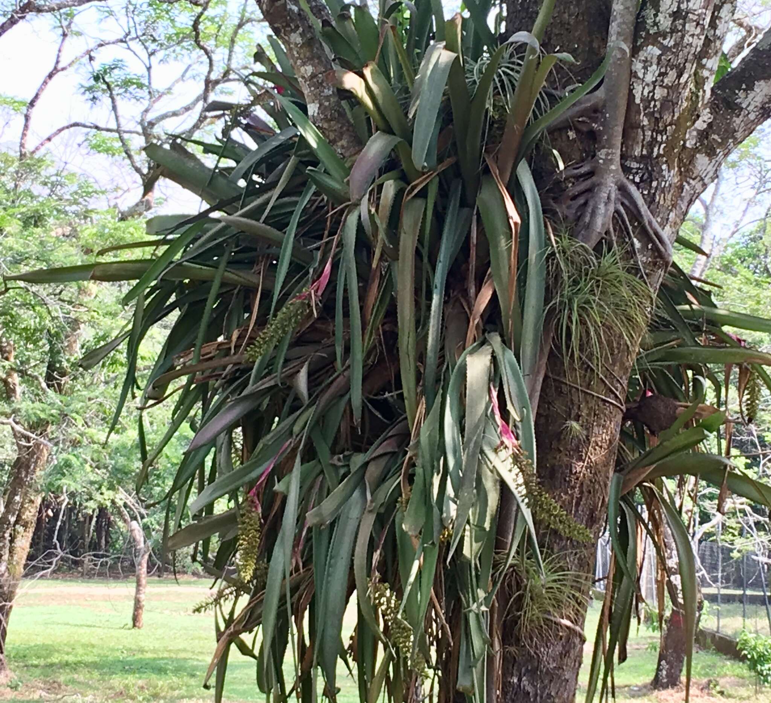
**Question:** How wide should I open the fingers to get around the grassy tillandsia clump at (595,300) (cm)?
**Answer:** ~24.7cm

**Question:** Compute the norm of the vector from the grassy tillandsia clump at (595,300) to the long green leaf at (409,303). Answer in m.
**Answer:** ~0.439m

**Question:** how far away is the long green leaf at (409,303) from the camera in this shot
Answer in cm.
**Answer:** ~257.7cm

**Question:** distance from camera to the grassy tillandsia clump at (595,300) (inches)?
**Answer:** ~103.5in

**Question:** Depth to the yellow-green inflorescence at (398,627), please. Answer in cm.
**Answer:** ~247.1cm

